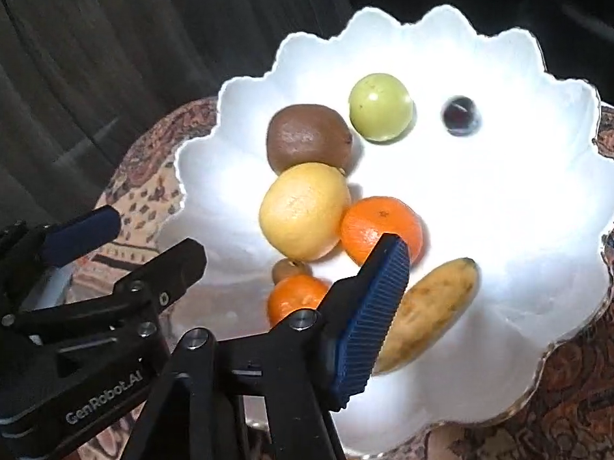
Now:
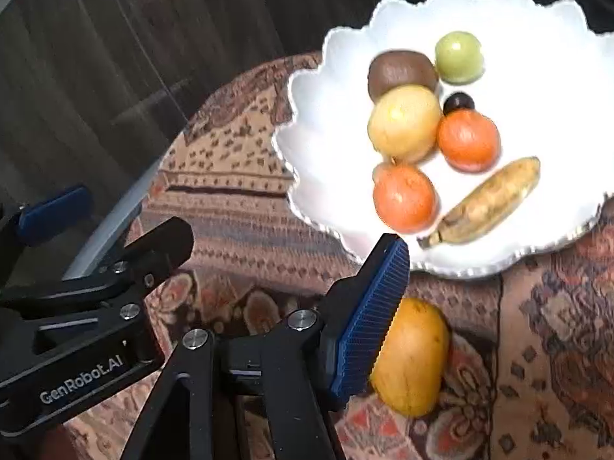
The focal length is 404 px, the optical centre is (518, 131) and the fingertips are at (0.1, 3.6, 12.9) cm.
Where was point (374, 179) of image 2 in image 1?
[273, 281]
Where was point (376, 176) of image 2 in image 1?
[275, 277]
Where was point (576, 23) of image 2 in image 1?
[530, 62]
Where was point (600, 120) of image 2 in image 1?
[557, 204]
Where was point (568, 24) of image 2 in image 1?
[520, 62]
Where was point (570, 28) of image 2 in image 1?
[522, 68]
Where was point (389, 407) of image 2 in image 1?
out of view
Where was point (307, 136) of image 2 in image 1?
[201, 220]
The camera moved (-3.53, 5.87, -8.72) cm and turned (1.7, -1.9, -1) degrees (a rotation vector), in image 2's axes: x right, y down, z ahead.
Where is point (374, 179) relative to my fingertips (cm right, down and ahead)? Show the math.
In image 1: (273, 281)
Lens distortion: too large to triangulate
Depth by eye ≈ 29.1 cm
Right of the camera ≈ -11.0 cm
Down from the camera ≈ 3.6 cm
Offset = (right, down, depth) − fingertips = (-11.0, 3.6, 29.1) − (0.1, 3.6, 12.9) = (-11.1, 0.0, 16.2) cm
If I closed now, would that point be between the fingertips? no
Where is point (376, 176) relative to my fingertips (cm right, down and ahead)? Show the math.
In image 1: (275, 277)
Lens distortion: too large to triangulate
Depth by eye ≈ 29.1 cm
Right of the camera ≈ -10.8 cm
Down from the camera ≈ 3.4 cm
Offset = (right, down, depth) − fingertips = (-10.8, 3.4, 29.1) − (0.1, 3.6, 12.9) = (-10.9, -0.2, 16.2) cm
If I closed now, would that point be between the fingertips? no
